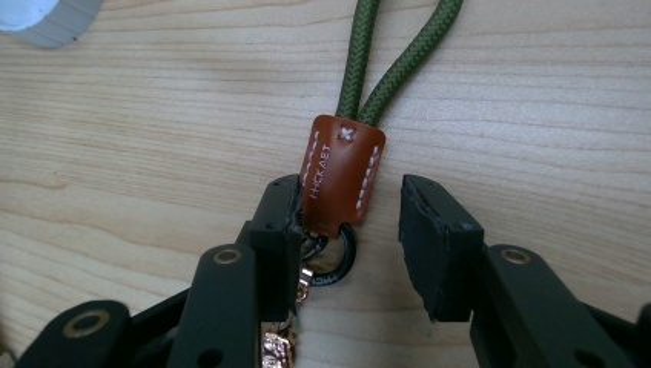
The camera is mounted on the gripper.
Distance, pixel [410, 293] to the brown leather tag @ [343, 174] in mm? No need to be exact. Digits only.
48
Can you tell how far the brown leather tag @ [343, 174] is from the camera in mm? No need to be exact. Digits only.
107
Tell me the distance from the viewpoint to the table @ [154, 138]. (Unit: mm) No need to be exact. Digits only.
138
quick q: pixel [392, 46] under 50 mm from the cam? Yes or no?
no
